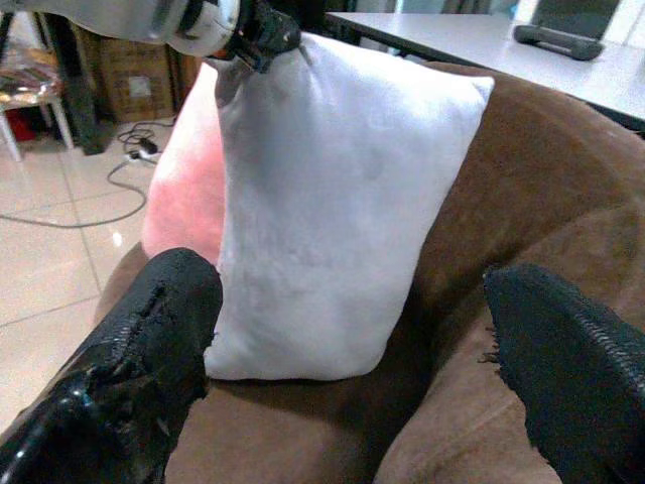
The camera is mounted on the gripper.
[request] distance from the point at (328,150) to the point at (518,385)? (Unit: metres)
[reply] Around 0.332 m.
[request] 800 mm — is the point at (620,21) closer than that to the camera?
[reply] Nope.
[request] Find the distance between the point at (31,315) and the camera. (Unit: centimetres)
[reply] The camera is 110.3 cm from the point at (31,315).
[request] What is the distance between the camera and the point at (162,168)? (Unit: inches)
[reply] It's about 21.8 in away.
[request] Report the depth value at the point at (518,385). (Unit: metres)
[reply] It's roughly 0.092 m from the lens.
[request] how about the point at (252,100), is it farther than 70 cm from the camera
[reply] Nope.
